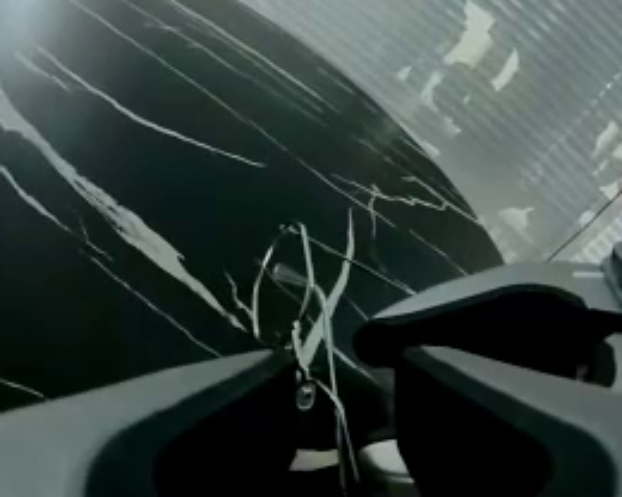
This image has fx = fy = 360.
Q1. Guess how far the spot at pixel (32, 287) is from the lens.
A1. 111mm

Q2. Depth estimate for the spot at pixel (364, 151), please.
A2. 392mm

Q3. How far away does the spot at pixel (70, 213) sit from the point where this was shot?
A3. 137mm

